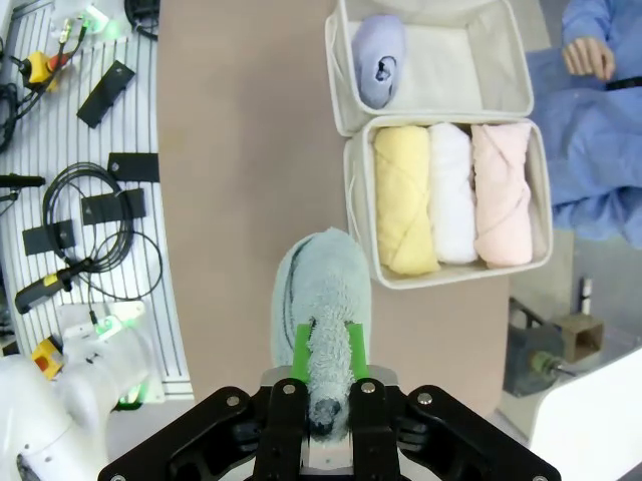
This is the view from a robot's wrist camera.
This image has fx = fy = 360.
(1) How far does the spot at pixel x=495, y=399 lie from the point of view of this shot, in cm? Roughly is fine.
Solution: 66cm
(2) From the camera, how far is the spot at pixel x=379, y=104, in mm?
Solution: 435mm
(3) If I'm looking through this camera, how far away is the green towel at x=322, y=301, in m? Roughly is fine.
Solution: 0.15m
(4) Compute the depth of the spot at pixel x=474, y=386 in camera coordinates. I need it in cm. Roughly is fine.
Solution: 64cm
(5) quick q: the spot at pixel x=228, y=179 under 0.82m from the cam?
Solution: yes
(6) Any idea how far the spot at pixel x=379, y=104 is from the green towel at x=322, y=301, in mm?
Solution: 358mm
